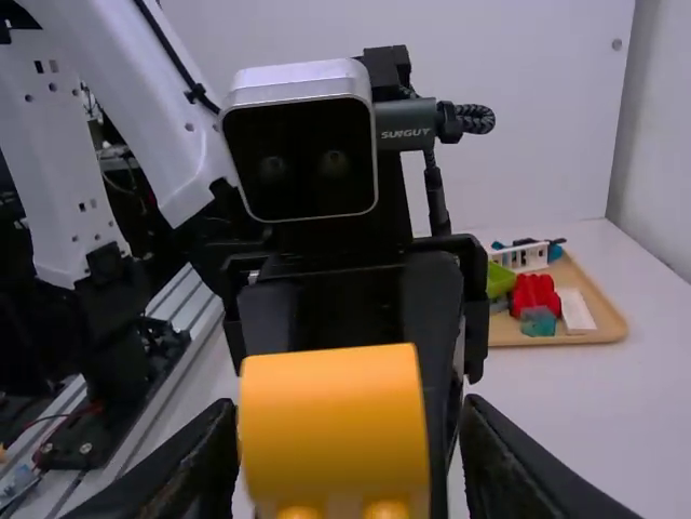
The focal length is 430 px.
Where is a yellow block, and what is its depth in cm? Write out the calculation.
Position in the image: (332, 418)
Edges: (242, 444), (425, 430)
Size in the image = sqrt((425 - 242)**2 + (444 - 430)**2) = 184 px
Actual size ~ 3.1 cm
Distance = focal length * actual size / size in the image = 430 * 3.1 / 184 = 7.2 cm
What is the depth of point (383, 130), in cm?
12.5
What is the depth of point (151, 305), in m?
0.652
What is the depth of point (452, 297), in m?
0.132
